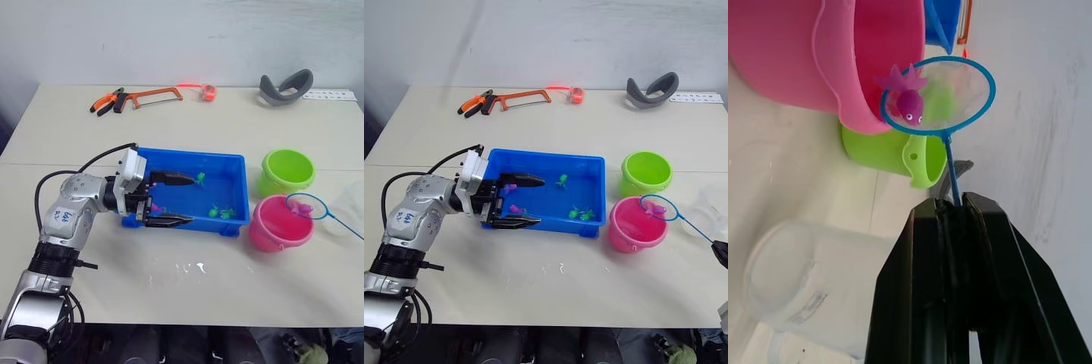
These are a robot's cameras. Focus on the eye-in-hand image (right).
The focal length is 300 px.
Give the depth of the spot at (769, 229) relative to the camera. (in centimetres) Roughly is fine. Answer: roughly 25cm
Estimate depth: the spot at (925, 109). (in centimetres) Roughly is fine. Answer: roughly 17cm
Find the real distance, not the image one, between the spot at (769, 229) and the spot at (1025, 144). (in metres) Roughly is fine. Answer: roughly 0.63m
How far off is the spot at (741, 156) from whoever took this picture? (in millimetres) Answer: roughly 214mm
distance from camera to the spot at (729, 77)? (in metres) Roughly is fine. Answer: roughly 0.19m
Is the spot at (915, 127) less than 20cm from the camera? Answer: yes
